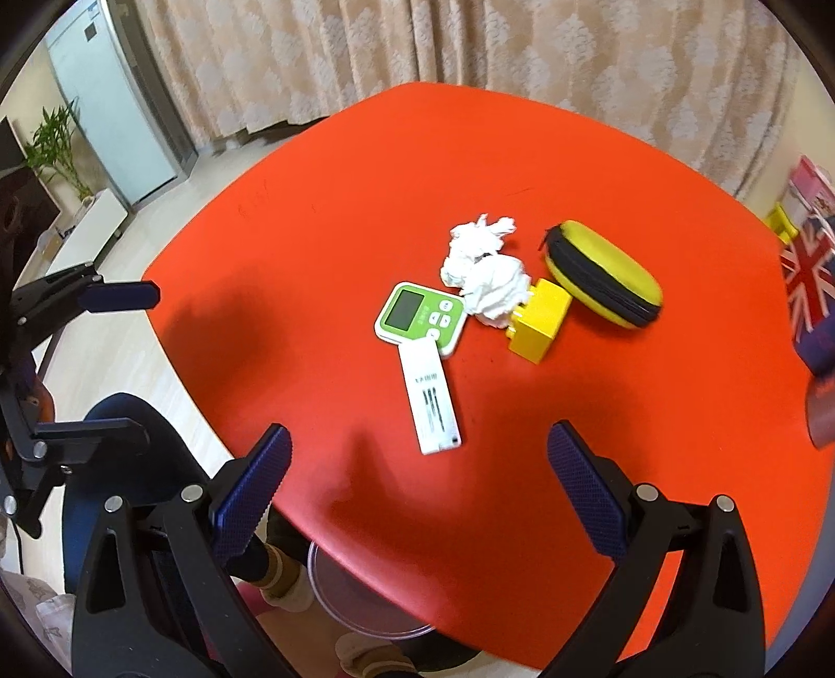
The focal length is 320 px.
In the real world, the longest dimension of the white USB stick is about 5.7 centimeters.
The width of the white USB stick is 2.0 centimeters.
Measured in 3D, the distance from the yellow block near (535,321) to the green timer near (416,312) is 6.9 centimeters.
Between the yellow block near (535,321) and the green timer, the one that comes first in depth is the yellow block.
